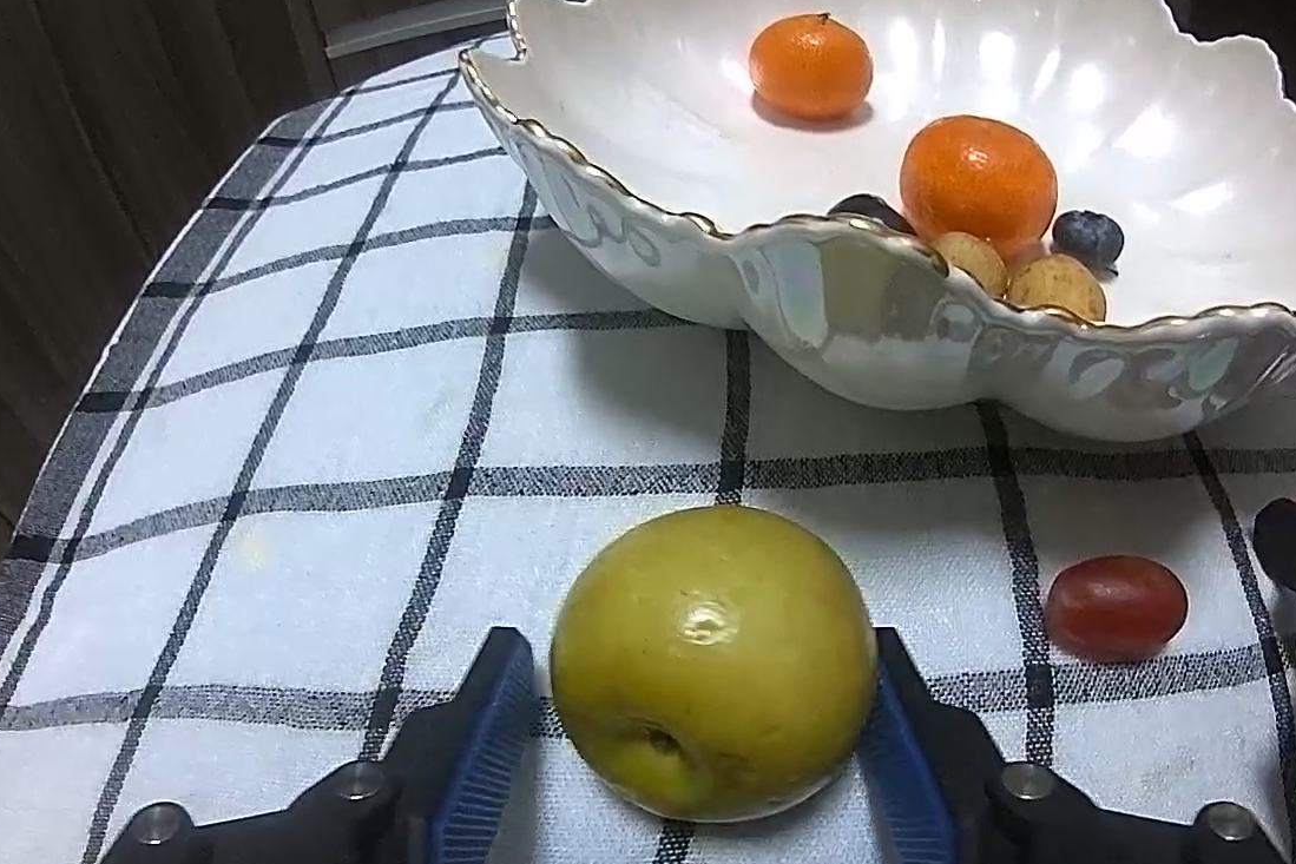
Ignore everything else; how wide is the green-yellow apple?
approx. 4.5 centimetres
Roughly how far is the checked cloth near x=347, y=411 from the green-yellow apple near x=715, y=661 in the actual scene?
approx. 13.0 centimetres
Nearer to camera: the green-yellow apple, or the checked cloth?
the green-yellow apple
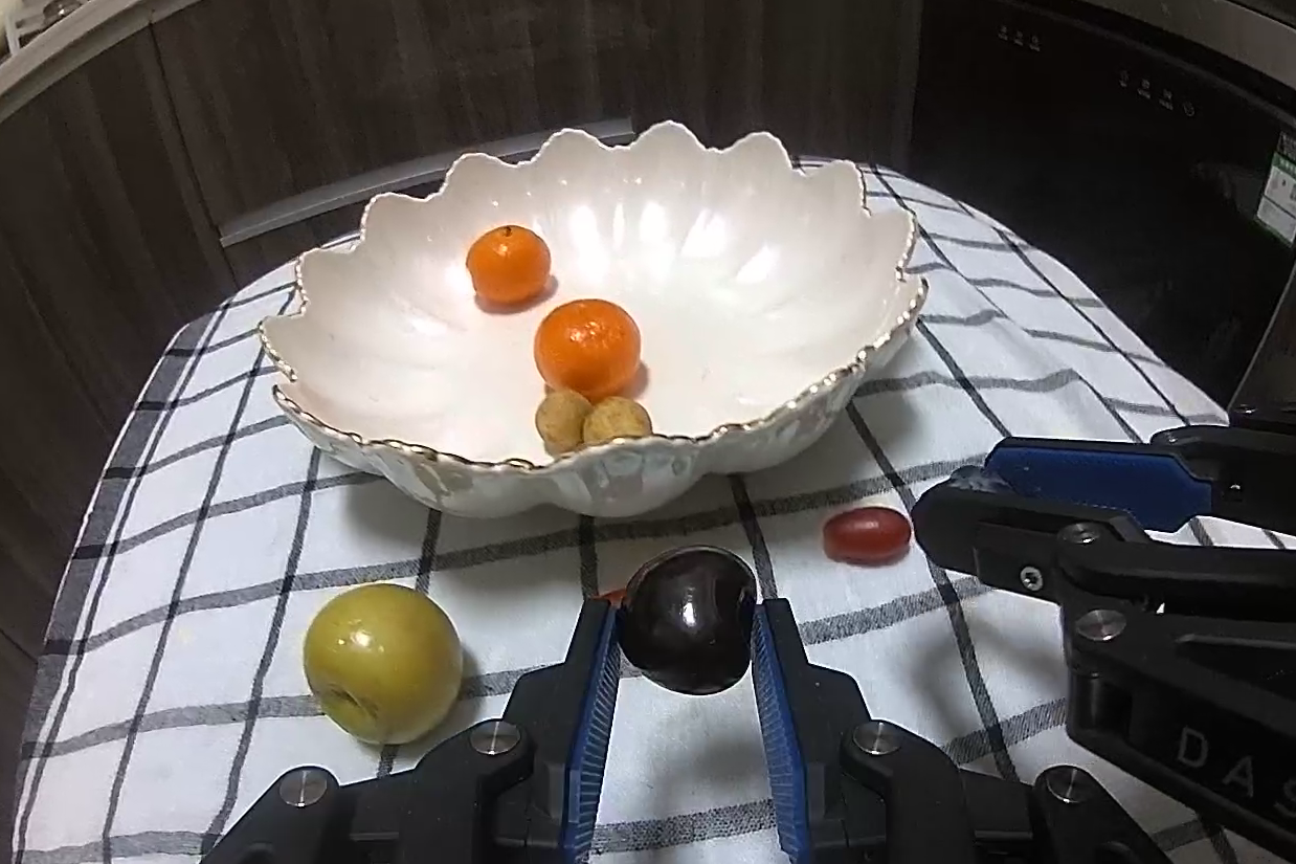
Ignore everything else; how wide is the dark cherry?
approx. 2.4 centimetres
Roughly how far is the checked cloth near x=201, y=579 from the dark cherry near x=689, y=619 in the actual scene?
approx. 23.0 centimetres
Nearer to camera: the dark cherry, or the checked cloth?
the dark cherry
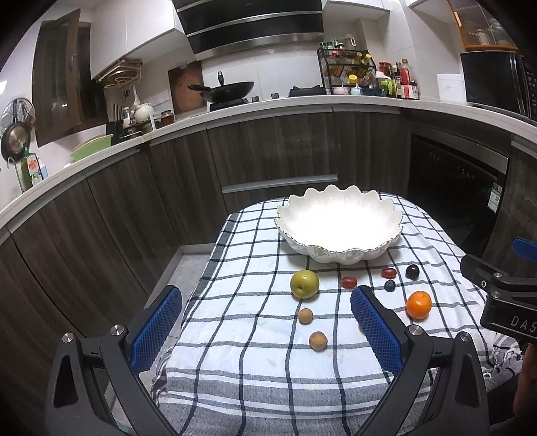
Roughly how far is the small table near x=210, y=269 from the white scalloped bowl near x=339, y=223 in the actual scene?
approx. 32.6 centimetres
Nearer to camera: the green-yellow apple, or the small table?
the green-yellow apple
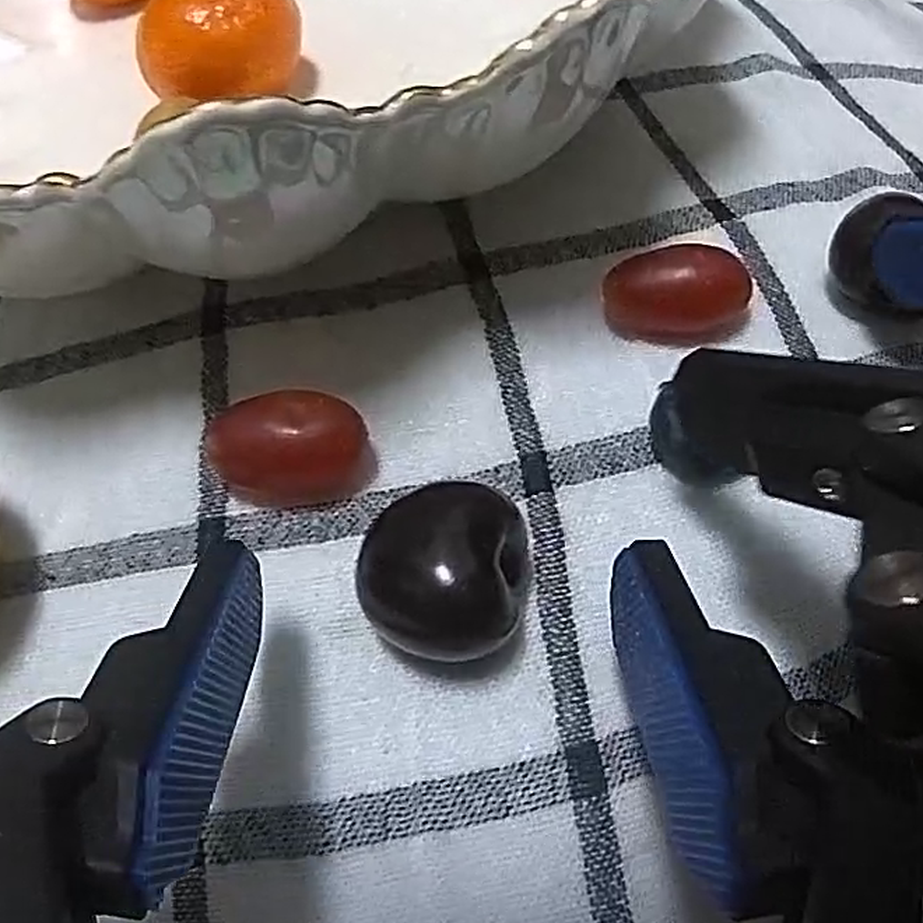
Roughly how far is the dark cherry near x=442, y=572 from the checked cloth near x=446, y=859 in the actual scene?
approx. 4.4 centimetres
